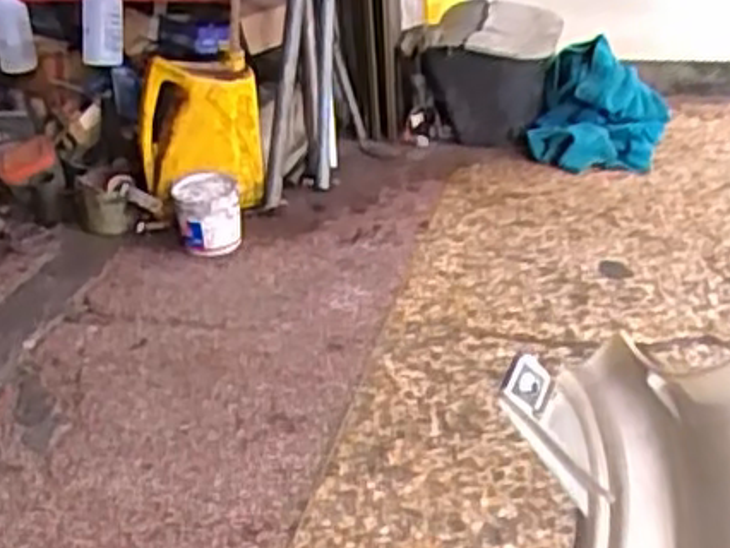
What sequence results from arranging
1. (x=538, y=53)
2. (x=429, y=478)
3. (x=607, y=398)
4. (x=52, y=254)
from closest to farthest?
1. (x=607, y=398)
2. (x=429, y=478)
3. (x=52, y=254)
4. (x=538, y=53)

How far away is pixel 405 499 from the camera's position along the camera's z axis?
4.314 feet

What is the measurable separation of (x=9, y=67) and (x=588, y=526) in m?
2.019

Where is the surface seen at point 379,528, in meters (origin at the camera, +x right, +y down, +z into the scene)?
(0.017, 0.303, 1.263)

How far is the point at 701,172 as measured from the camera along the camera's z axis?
86.63 inches

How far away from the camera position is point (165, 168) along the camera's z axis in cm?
200.4

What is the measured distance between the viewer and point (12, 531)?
50.59 inches

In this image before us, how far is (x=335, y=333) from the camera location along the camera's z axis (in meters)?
1.670

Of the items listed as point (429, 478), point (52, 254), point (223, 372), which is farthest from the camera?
point (52, 254)

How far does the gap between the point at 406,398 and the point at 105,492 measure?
0.436 m

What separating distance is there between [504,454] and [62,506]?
1.864ft

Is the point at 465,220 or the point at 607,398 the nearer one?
the point at 607,398

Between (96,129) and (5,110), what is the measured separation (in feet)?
0.609

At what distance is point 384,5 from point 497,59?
301mm

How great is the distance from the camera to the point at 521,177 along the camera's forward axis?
7.129 ft

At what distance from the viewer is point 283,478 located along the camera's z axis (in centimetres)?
134.3

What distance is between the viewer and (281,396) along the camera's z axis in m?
1.511

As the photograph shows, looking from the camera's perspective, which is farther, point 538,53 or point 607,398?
point 538,53

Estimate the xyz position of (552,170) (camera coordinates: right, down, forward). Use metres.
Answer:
(0.385, -0.213, 2.206)

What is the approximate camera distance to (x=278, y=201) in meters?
2.125

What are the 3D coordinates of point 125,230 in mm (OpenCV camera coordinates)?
(-457, -83, 2010)

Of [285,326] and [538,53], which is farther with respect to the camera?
[538,53]

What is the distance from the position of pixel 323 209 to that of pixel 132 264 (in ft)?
1.375
